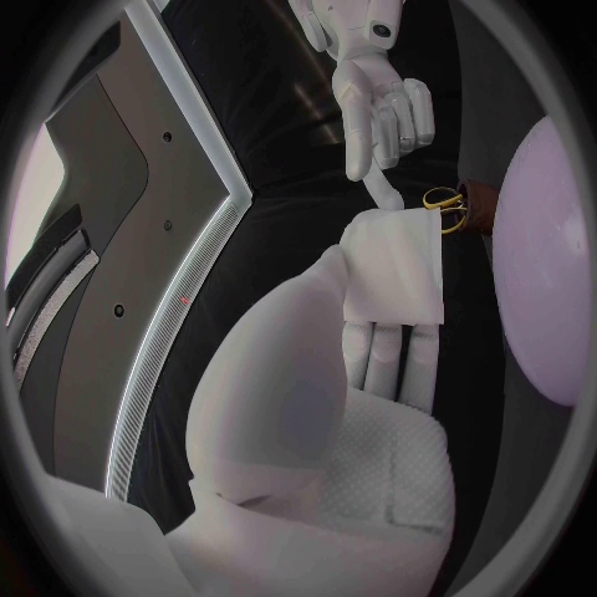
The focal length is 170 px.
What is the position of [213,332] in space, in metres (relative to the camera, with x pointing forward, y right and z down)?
(1.040, -0.580, 0.183)

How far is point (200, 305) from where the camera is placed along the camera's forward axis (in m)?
1.265

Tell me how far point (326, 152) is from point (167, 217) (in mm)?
1241

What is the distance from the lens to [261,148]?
117.8 cm

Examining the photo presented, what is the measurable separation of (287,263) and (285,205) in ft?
1.749

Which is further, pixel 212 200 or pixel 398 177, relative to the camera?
pixel 212 200

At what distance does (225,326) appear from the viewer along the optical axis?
1004 millimetres

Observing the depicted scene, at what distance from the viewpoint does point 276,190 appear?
55.73 inches

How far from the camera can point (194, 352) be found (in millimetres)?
1053

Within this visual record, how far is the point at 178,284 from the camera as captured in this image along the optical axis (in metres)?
1.183

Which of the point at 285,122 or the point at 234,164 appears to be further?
the point at 234,164

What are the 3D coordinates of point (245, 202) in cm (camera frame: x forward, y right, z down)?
(156.5, -55.1, -78.9)

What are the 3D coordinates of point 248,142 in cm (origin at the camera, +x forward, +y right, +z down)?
(118.8, -44.7, -108.6)

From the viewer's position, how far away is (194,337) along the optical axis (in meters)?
1.124

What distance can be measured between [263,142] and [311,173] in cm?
45.9

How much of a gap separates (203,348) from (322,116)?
1.442 metres

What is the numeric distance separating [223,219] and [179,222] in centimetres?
41.4

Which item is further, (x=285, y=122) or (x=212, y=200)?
(x=212, y=200)

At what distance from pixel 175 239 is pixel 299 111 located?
1.179 metres

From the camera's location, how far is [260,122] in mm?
999

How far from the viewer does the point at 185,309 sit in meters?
1.268
